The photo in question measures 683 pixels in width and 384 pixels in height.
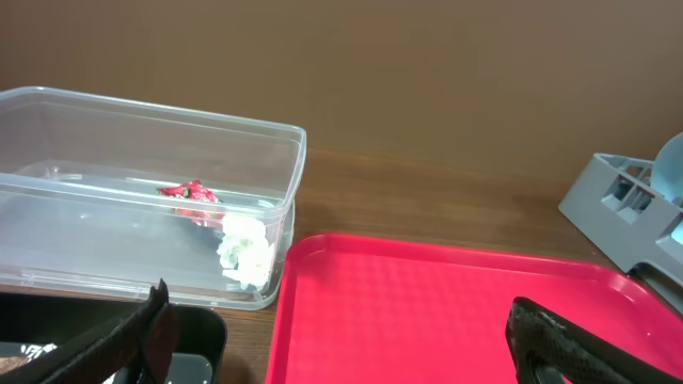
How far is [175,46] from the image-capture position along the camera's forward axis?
0.512m

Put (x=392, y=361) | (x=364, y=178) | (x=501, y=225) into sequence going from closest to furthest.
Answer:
(x=392, y=361), (x=501, y=225), (x=364, y=178)

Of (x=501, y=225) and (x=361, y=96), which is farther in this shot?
(x=361, y=96)

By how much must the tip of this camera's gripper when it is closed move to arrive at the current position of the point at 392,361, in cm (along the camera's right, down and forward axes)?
(4.0, 10.0, 17.9)

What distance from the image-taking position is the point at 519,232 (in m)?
0.475

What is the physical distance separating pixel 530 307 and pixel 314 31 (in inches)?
20.01

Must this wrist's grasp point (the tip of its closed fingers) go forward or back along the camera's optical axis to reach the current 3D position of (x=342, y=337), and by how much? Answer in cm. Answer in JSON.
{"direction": "forward", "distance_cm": 18.9}

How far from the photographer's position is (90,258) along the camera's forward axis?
306 mm

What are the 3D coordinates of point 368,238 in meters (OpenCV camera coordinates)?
(0.029, 0.050, 0.386)

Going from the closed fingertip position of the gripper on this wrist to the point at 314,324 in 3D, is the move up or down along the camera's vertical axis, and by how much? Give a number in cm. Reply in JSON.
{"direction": "down", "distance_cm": 7.7}

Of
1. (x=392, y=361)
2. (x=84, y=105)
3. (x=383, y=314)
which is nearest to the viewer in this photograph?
(x=392, y=361)

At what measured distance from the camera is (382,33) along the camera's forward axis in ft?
1.684

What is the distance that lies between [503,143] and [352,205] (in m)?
0.325

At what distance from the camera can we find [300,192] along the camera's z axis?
468 mm

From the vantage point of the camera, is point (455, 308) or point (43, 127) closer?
point (455, 308)

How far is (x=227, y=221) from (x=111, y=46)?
0.431 metres

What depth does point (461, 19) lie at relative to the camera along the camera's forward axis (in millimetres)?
506

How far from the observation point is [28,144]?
1.286ft

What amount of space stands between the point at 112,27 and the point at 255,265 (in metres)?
0.446

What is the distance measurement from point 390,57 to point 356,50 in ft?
0.170

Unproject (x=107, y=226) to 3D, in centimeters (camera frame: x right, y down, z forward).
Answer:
(-18.4, 2.6, 26.8)

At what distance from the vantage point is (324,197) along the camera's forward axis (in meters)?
0.468

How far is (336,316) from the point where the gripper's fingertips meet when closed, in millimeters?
220

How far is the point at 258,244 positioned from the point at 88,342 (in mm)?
215

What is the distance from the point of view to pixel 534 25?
1.681 feet

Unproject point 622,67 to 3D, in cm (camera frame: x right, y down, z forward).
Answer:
(44.9, -20.1, 54.9)
